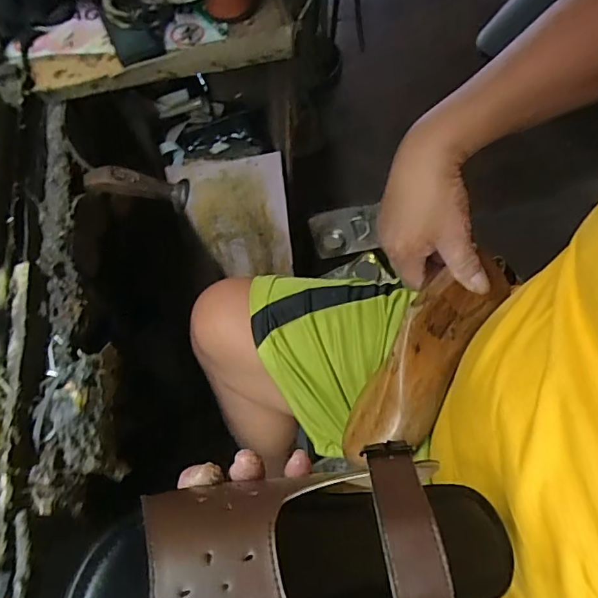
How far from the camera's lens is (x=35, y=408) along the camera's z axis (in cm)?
34.1

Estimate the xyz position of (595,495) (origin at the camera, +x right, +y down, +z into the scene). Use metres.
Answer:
(0.156, 0.104, 0.271)

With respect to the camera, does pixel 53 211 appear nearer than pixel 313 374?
Yes

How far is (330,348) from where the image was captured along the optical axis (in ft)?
1.69

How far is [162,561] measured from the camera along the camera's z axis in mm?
196

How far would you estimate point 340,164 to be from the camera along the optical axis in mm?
1548

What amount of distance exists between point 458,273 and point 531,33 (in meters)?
0.20

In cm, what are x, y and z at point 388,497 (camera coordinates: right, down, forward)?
(3.7, 8.2, 20.5)

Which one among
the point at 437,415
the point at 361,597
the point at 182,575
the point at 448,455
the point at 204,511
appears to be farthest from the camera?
the point at 437,415

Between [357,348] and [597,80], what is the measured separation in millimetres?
304

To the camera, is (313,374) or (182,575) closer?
(182,575)

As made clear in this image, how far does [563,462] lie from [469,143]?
0.24m

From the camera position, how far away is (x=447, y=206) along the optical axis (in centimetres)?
39.9

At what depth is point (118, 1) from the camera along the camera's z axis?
519 mm

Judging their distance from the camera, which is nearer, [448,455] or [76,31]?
[448,455]

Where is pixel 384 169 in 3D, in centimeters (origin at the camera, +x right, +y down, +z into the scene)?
(28.6, -44.2, 166.5)

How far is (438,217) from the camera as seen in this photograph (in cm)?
40.1

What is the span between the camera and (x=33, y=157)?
451mm

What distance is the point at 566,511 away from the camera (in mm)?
284

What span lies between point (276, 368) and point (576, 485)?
296 mm

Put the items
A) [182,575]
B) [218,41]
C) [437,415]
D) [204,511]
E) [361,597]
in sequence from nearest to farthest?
[182,575]
[204,511]
[361,597]
[437,415]
[218,41]

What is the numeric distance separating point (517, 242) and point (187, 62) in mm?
1121

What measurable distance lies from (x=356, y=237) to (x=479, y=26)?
929 millimetres
